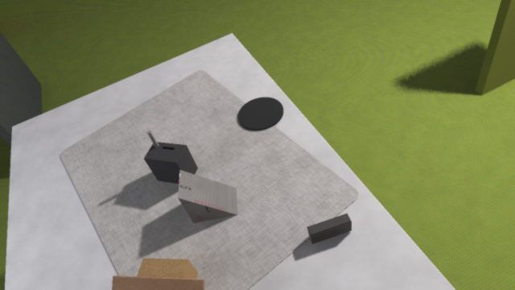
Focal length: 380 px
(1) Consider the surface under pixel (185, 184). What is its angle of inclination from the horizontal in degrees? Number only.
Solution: 45
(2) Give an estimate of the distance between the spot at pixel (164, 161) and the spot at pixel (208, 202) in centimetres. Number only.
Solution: 11.2
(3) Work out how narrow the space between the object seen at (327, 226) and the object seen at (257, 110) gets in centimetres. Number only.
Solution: 24.9
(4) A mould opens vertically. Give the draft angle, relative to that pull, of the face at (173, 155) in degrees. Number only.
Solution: 90
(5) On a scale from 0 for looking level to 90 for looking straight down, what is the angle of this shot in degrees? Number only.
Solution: 46
